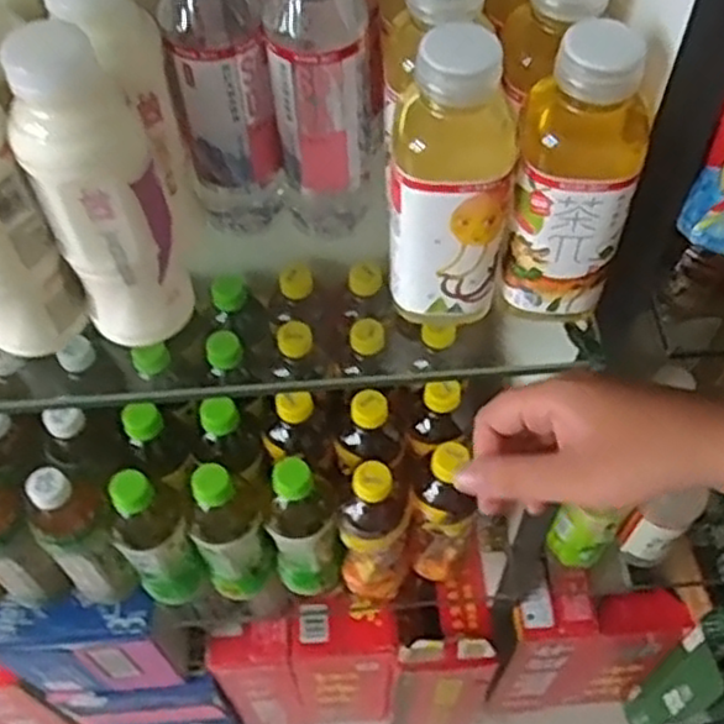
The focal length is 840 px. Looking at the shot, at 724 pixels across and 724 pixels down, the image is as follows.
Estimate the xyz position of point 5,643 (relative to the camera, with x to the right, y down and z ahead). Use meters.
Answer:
(-0.369, 0.291, 0.887)

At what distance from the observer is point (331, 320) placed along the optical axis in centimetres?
86.2

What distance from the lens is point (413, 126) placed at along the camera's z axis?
1.362ft

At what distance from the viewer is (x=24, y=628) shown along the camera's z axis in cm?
88.9

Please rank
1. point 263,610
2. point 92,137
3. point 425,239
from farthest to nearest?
point 263,610, point 425,239, point 92,137

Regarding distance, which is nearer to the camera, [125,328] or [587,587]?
[125,328]

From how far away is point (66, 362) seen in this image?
0.773m

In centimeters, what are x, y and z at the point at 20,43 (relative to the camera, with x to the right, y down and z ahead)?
(-15.1, -14.1, 36.9)

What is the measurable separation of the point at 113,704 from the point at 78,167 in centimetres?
89.3

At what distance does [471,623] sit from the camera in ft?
3.429

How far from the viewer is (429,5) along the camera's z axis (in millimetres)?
422

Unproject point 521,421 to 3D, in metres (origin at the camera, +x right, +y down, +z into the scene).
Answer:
(0.086, 0.032, 0.454)

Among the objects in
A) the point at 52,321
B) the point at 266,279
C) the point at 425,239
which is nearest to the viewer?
the point at 425,239

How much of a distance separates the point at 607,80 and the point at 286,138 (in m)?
0.200

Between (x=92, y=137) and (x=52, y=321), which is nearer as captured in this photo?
(x=92, y=137)

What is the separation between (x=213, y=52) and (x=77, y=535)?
1.503ft

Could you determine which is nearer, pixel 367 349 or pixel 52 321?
pixel 52 321

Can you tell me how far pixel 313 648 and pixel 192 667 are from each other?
15.6 centimetres

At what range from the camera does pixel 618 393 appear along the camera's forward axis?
426mm

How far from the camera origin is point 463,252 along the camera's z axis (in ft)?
1.533

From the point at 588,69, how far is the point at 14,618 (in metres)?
0.794

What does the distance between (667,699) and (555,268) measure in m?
0.934

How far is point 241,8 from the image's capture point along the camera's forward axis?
1.475 ft
